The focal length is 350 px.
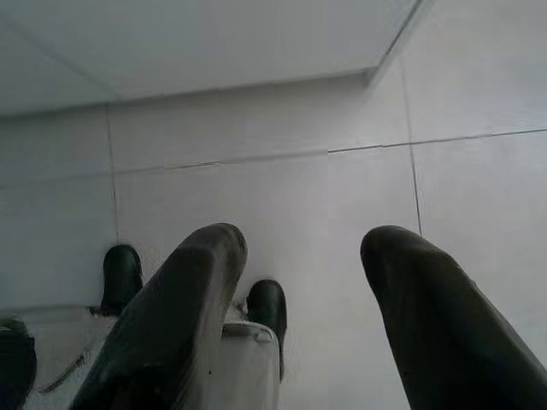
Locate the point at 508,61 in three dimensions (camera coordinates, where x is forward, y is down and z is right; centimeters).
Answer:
(63.4, -25.7, 43.0)

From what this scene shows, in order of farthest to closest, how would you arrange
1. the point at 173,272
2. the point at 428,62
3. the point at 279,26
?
the point at 428,62 > the point at 279,26 > the point at 173,272

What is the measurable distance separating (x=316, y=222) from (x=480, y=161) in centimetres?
32.3

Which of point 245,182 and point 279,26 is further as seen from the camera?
point 245,182

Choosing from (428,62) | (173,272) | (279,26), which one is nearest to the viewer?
(173,272)

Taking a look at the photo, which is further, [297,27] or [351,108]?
[351,108]

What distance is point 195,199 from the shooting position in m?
0.645

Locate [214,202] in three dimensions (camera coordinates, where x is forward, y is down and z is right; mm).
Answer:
(644, 4, -109)

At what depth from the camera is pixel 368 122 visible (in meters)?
0.640

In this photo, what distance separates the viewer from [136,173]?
2.137ft

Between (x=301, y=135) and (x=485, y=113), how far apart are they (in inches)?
13.42

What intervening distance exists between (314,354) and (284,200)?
291 mm

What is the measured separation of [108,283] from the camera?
636 millimetres

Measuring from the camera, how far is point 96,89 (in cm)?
52.4

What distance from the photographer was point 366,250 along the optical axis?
0.105m

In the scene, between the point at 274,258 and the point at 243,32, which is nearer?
the point at 243,32

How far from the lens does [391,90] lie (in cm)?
63.7

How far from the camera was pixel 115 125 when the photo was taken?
65.5cm

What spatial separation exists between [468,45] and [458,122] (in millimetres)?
141

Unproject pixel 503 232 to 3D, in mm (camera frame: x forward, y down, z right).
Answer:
(639, 59, 426)

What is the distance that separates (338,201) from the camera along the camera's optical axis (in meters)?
0.643

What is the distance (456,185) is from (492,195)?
0.225ft

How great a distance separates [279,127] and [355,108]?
145mm
